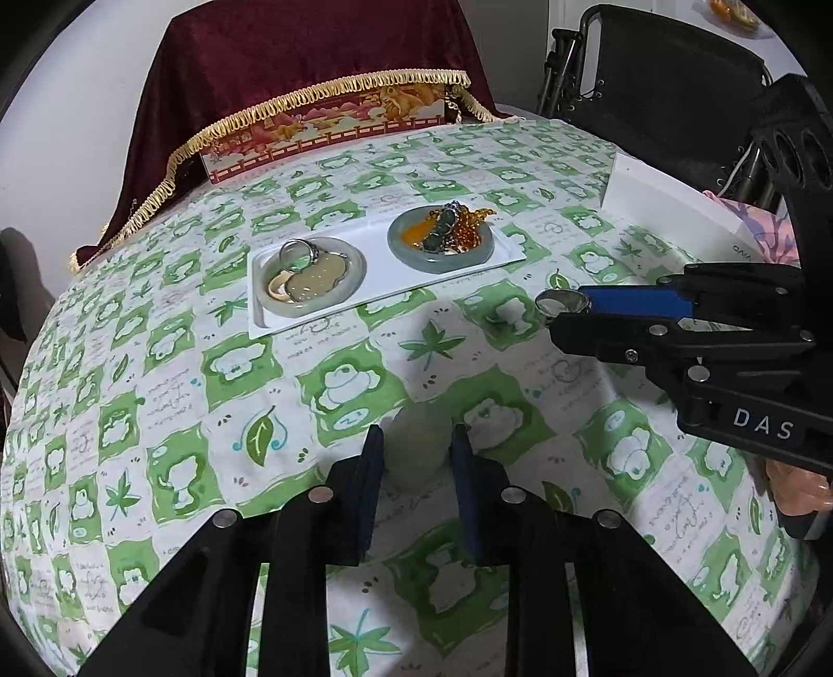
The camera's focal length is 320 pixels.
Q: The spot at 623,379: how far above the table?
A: Around 0.000 m.
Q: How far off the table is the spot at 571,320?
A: Around 0.034 m.
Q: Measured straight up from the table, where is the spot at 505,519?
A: Around 0.041 m.
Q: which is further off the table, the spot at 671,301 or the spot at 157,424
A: The spot at 671,301.
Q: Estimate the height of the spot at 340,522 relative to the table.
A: Around 0.042 m.
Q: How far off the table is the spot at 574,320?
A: Around 0.034 m.
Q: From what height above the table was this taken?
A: Around 0.124 m.
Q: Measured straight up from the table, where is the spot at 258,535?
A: Around 0.046 m.
